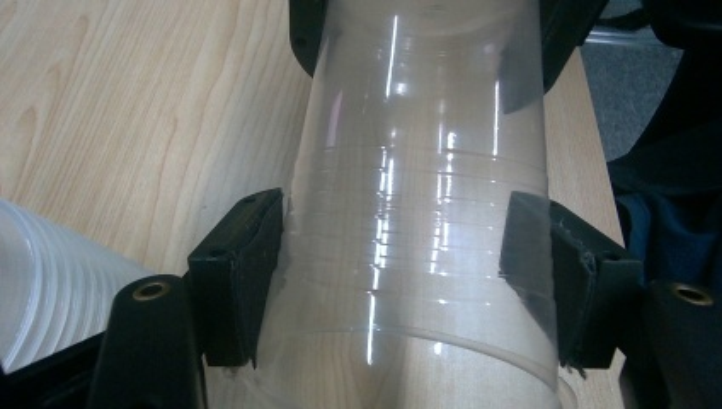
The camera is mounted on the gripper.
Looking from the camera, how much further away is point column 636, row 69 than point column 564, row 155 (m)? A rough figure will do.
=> 0.73 m.
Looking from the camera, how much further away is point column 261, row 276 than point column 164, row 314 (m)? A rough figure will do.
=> 0.02 m.
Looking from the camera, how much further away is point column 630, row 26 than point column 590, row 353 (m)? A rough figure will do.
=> 0.91 m.
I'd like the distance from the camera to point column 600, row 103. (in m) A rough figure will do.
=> 0.90 m.
